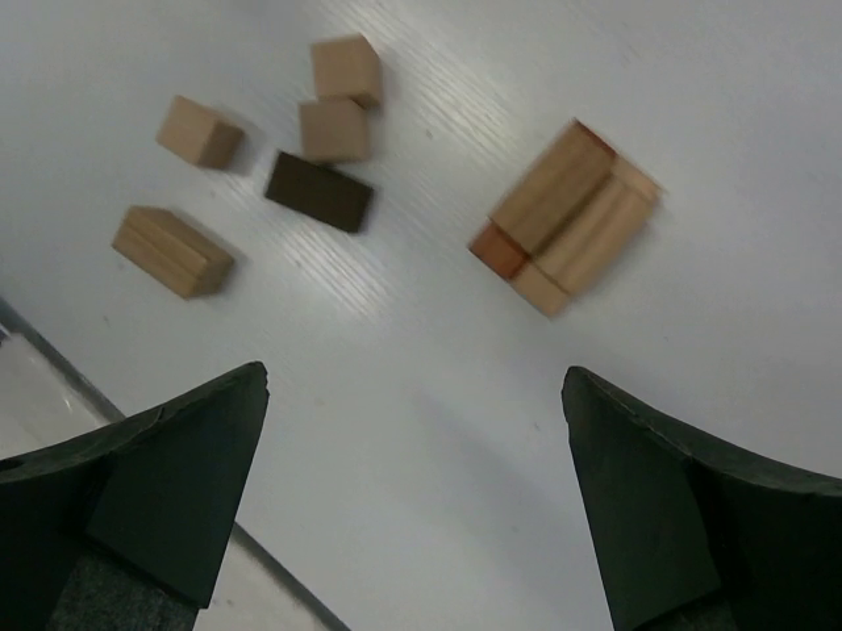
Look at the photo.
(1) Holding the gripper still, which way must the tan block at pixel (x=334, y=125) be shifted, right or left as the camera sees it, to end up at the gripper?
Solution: Right.
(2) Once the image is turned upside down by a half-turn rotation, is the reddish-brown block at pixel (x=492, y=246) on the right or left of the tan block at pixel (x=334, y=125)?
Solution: Left.
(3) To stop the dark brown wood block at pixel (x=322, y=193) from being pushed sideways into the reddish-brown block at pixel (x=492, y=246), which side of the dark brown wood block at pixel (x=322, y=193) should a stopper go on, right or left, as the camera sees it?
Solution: Right.
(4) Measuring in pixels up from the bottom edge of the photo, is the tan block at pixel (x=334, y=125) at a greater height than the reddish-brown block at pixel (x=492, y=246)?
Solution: Yes.
